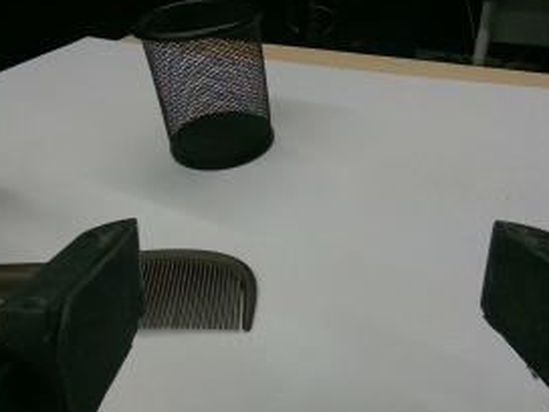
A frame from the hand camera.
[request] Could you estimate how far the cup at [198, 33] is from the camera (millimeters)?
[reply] 258 mm or so.
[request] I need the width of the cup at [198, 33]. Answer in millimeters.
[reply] About 76 mm, judging by the image.
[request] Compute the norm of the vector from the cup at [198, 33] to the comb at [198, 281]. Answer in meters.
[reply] Around 0.145 m.
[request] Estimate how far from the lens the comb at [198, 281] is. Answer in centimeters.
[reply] 23.5 cm.
